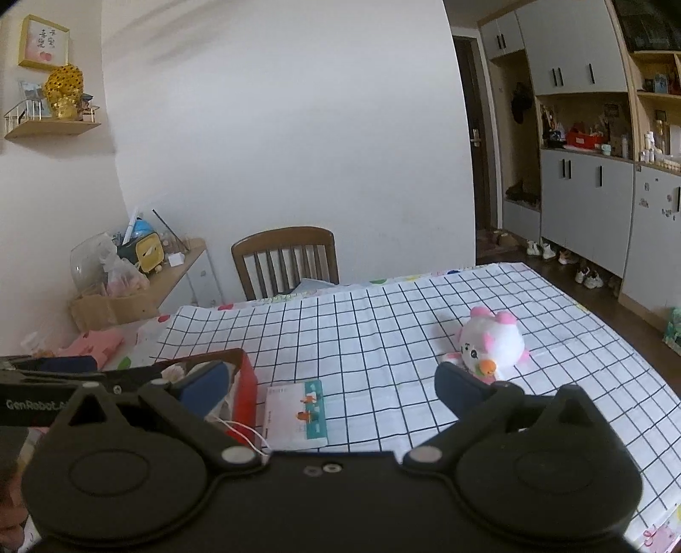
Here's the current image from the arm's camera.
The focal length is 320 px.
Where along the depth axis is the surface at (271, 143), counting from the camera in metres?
From where the picture was taken, the surface at (271, 143) is about 1.22 meters away.

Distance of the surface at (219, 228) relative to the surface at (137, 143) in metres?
The straight-line distance between the surface at (137, 143) and the surface at (219, 228) is 0.58 meters.

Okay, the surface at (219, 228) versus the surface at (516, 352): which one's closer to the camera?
Of the surface at (219, 228) and the surface at (516, 352), the one in front from the camera's view is the surface at (516, 352).

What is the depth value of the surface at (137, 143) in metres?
The estimated depth of the surface at (137, 143) from the camera is 1.12 meters.

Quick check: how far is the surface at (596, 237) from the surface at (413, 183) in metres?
A straight line from the surface at (596, 237) to the surface at (413, 183) would be 1.61 meters long.

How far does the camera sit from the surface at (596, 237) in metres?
The surface at (596, 237) is at a depth of 1.71 meters.

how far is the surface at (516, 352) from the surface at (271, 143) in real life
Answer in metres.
From the surface at (271, 143) to the surface at (516, 352) it is 1.21 meters.

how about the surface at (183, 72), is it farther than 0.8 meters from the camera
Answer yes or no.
Yes.

